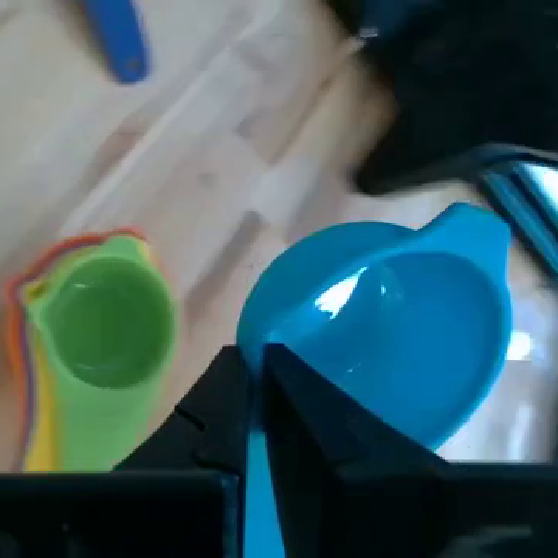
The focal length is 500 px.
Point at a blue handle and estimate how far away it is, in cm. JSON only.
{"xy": [120, 25], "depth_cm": 32.2}
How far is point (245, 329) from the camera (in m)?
0.102
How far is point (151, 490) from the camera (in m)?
0.035
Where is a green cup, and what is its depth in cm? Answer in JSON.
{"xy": [101, 309], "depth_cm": 25.4}
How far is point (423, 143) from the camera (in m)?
0.172
